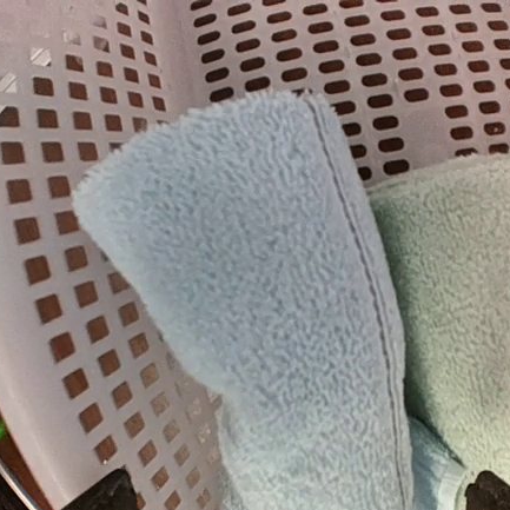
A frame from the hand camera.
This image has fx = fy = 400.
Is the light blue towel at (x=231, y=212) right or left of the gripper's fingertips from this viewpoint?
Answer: left
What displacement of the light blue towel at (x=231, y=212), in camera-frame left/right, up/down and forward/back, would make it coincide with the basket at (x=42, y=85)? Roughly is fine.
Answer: left by 6 centimetres; up by 4 centimetres; forward by 0 centimetres
